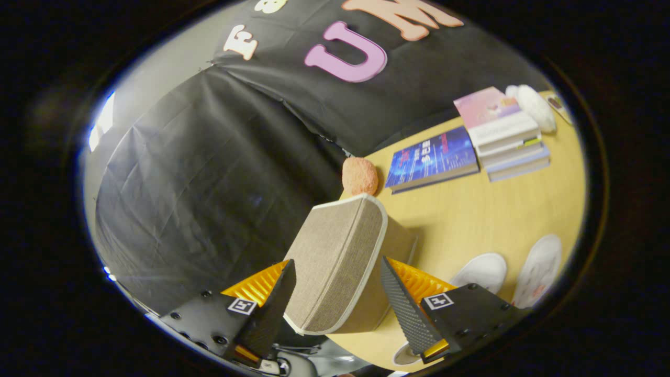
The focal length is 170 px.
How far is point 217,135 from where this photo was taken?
0.633 metres

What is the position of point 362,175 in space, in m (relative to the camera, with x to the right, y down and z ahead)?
(0.073, -0.072, 0.538)

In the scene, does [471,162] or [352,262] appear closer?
[352,262]

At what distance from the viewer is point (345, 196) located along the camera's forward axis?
2.385ft

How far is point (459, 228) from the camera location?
0.851 ft

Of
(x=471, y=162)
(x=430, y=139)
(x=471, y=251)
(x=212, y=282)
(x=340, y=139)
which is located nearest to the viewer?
(x=471, y=251)

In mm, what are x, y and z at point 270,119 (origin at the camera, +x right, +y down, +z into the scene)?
(-358, -455, 766)

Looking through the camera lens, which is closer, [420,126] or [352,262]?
[352,262]

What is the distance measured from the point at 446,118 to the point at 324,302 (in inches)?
29.96

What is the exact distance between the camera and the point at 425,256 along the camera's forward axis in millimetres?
284

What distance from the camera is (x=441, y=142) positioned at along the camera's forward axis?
38.4cm

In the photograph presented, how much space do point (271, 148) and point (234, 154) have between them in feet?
0.613

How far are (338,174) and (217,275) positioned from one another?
2.769 feet

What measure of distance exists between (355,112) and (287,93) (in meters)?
0.386

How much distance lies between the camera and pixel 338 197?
0.897m

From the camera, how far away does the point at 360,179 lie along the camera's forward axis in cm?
53.5

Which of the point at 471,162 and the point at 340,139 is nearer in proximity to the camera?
the point at 471,162

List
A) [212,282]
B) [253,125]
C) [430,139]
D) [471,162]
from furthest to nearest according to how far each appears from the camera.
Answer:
[253,125], [212,282], [430,139], [471,162]

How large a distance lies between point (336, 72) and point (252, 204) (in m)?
0.749

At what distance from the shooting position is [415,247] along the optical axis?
1.040ft

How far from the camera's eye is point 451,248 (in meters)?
0.247

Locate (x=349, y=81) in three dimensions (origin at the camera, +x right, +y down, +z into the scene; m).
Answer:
(0.042, -0.549, 0.573)

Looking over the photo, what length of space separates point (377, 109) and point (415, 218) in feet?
1.858
